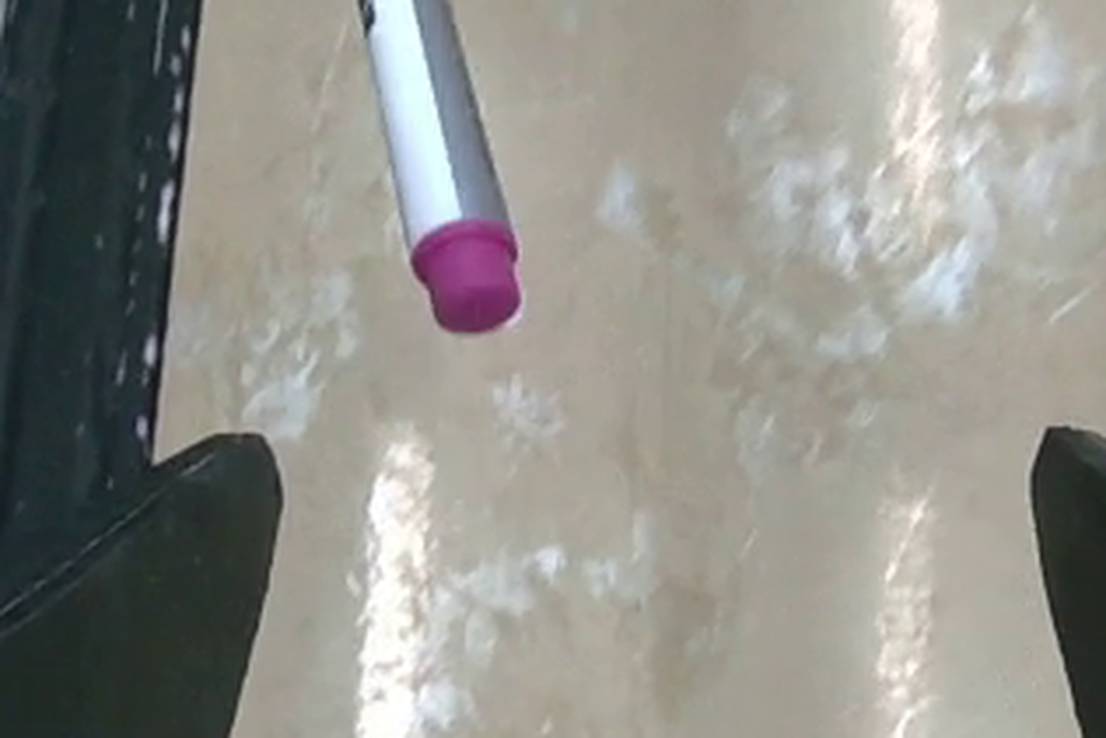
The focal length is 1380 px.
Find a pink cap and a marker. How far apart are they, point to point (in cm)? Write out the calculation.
Pink cap: pixel (467, 260), depth ≈ 13.7 cm
Marker: pixel (442, 162), depth ≈ 14.2 cm
Difference across the image ≈ 1.1 cm
Depth difference = 14.2 - 13.7 = 0.5 cm
Total distance = √(difference across the image² + depth difference²) = √(1.1² + 0.5²) = 1.2 cm
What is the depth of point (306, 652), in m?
0.406
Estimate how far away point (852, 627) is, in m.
0.400
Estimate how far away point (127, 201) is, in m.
0.436
